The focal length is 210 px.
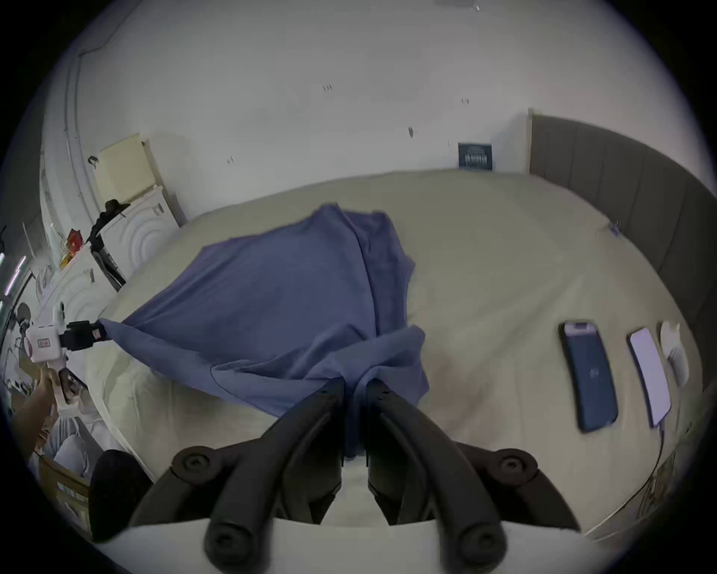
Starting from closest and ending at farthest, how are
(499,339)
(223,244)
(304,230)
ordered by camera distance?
1. (499,339)
2. (304,230)
3. (223,244)

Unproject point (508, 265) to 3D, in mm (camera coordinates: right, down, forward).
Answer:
(245, -37, 291)

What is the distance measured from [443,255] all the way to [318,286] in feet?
0.693

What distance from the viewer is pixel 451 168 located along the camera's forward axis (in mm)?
850

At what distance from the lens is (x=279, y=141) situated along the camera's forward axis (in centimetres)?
85.9

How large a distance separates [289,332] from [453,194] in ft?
1.868

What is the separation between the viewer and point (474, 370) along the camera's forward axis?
195 millimetres

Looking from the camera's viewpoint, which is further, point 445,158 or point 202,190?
point 202,190

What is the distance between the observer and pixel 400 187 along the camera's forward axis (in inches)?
26.17

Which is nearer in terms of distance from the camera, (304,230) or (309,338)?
(309,338)

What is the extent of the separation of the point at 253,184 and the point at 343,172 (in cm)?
52.9

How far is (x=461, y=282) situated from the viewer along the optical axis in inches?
11.39

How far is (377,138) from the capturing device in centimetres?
81.9

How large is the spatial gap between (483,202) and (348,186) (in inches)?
20.43

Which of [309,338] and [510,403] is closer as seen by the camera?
[510,403]

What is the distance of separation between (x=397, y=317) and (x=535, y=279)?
9.15 inches

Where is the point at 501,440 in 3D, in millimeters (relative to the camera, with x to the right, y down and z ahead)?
(136, 145, 137)

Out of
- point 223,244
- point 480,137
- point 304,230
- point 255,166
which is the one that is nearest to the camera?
point 304,230

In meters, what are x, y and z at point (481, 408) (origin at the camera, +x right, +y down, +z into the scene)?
(0.122, 0.120, 0.165)

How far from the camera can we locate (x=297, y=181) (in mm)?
1006

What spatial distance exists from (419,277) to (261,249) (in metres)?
0.336

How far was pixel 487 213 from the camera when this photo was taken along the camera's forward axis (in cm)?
42.3

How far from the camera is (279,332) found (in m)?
0.264
